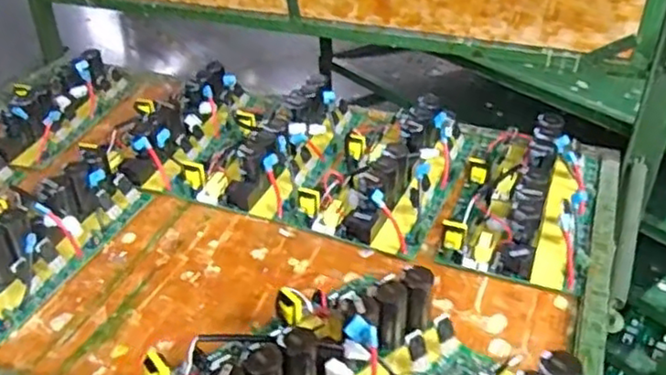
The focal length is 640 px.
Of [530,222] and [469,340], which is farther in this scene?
[530,222]

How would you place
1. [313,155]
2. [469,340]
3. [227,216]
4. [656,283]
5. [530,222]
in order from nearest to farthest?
[469,340] < [530,222] < [227,216] < [313,155] < [656,283]

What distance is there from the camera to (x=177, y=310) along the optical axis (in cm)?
59.0

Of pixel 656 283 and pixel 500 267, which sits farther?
pixel 656 283

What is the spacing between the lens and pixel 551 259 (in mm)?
645

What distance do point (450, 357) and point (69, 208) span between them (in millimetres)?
426

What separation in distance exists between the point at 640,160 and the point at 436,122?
24.5 cm

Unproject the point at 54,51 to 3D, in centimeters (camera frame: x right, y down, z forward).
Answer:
(-46.0, -22.4, 106.2)

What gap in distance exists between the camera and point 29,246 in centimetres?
59.2

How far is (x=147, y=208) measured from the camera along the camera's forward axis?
716 millimetres

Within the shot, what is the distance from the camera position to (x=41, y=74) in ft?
3.280

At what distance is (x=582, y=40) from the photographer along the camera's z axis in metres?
0.713

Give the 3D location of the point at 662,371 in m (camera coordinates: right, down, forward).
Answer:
(0.476, 0.266, 0.929)

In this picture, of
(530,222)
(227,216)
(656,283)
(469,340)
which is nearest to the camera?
(469,340)

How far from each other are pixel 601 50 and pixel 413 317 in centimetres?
39.3

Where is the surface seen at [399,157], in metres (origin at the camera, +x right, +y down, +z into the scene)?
(0.072, -0.032, 0.698)

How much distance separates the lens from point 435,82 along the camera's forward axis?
130.9 cm

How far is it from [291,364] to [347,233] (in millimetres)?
212

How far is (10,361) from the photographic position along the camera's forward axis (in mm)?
536

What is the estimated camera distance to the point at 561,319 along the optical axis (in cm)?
57.1

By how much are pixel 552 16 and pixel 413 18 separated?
16.1cm

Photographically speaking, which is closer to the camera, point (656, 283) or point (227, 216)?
point (227, 216)

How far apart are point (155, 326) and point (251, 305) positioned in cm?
8.6
